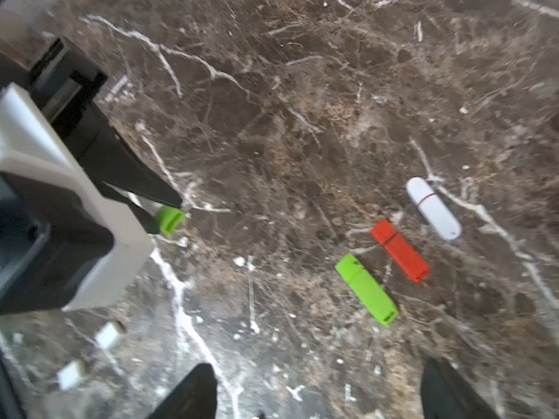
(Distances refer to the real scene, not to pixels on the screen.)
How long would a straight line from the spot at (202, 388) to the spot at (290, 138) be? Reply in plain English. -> They're about 25.6cm apart.
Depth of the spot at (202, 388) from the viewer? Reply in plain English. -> Somewhere near 8.9cm.
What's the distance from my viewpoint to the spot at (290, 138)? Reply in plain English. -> Somewhere near 31.4cm.
